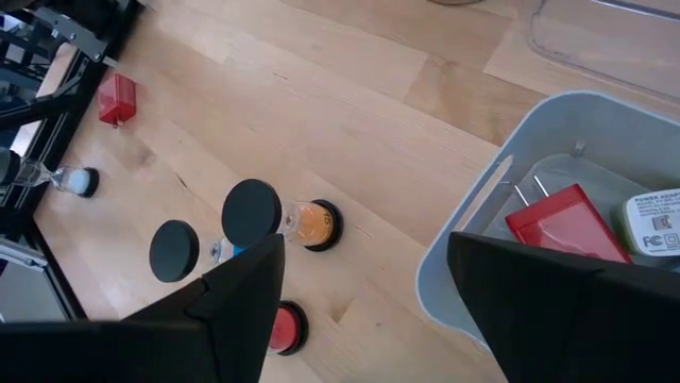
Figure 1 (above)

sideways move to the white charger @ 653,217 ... 150 millimetres to the right
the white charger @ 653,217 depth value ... 174 millimetres
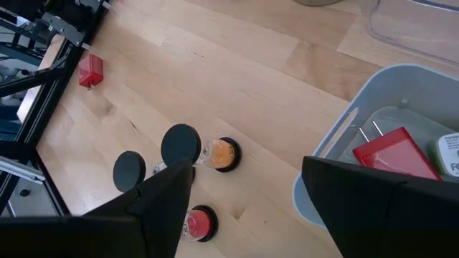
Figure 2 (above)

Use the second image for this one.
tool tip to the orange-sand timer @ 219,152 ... 168 millimetres
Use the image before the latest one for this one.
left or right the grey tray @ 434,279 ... right
